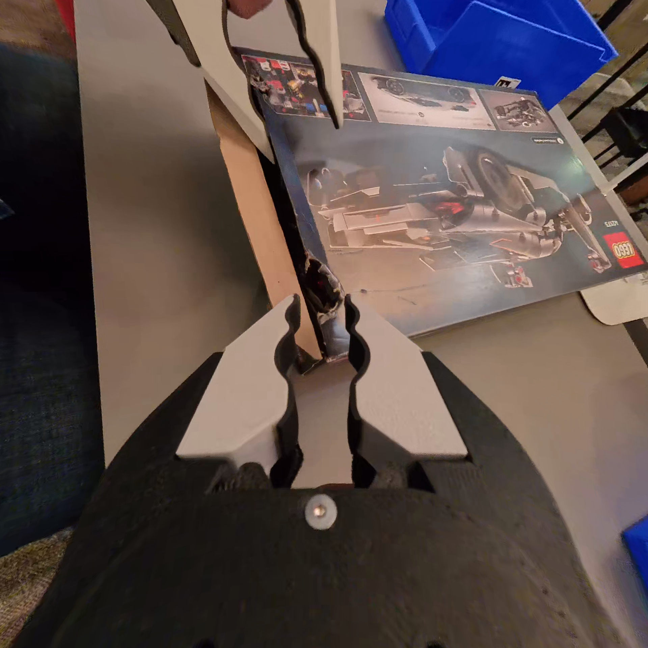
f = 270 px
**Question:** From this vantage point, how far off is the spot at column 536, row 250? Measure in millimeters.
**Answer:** ~245 millimeters

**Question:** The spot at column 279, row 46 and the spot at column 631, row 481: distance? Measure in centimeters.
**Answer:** ~63.8 centimeters

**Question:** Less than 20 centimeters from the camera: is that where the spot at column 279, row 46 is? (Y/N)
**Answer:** N

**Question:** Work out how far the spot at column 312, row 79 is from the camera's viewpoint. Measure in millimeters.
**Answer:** ~233 millimeters

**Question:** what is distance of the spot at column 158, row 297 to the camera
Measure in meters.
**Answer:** ~0.208 meters

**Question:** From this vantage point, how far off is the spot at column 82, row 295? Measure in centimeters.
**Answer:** ~25.5 centimeters

